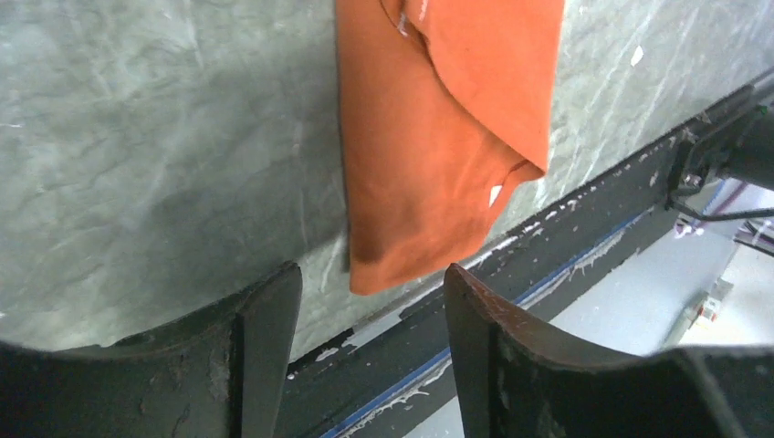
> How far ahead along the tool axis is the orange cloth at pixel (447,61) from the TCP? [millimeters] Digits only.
47
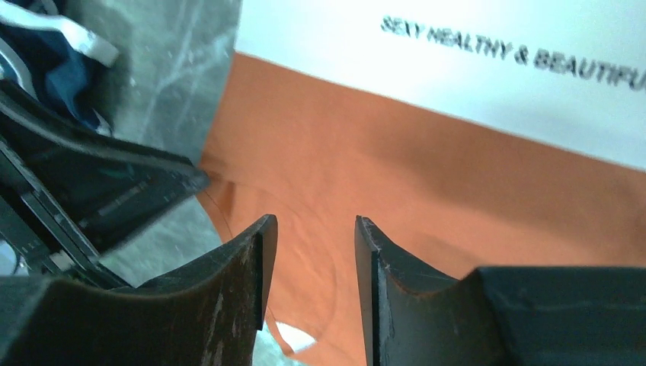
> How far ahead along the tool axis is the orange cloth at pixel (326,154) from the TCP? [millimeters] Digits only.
70
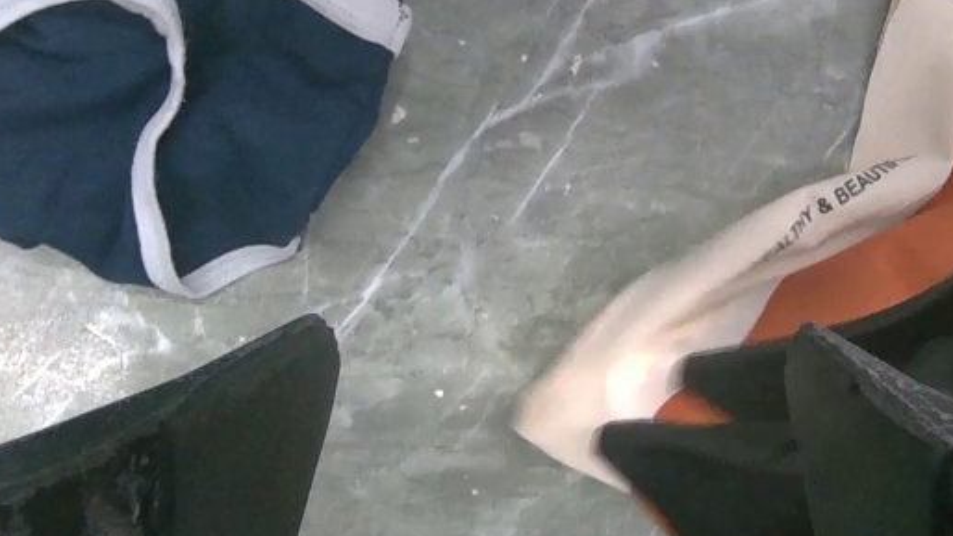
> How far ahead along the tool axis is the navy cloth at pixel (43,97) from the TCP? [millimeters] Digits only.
71
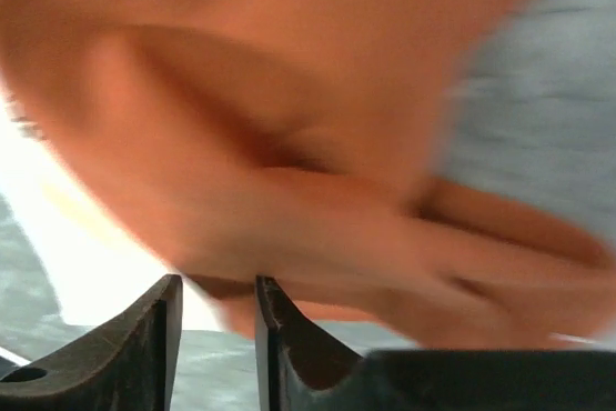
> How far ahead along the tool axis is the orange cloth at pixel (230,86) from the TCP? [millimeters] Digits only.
12
